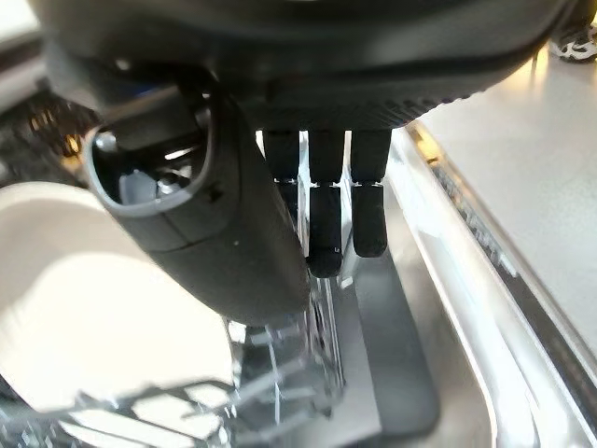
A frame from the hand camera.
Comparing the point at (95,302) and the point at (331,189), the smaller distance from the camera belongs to the point at (331,189).
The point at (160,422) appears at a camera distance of 0.19 meters.
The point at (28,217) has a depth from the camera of 0.19 meters.
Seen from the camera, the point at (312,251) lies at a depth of 0.14 meters.
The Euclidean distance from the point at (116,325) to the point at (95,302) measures 0.02 meters.
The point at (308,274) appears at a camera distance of 0.11 meters.
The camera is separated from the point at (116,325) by 0.21 meters.
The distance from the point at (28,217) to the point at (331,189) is 0.20 meters.
